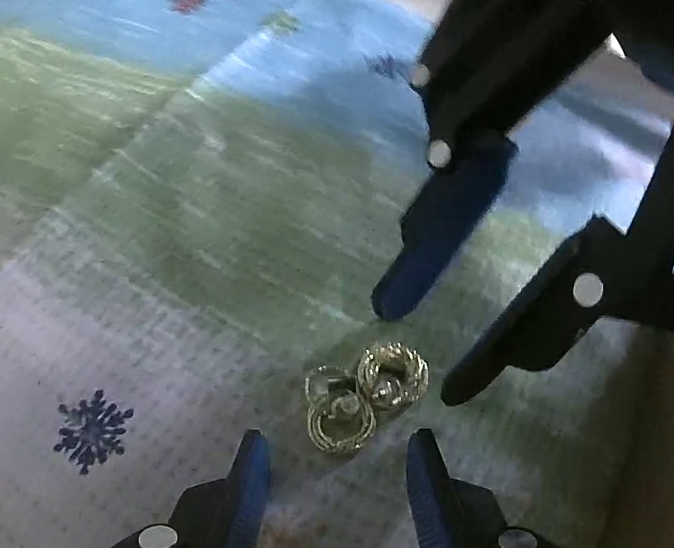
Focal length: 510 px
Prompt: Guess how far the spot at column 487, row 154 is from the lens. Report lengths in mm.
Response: 126 mm

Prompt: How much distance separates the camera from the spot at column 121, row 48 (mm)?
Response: 213 mm

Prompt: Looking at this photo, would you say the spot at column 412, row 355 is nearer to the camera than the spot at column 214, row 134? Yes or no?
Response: Yes

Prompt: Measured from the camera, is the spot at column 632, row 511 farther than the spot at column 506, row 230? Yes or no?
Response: No

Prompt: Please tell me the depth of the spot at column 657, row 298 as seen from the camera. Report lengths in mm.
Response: 88 mm

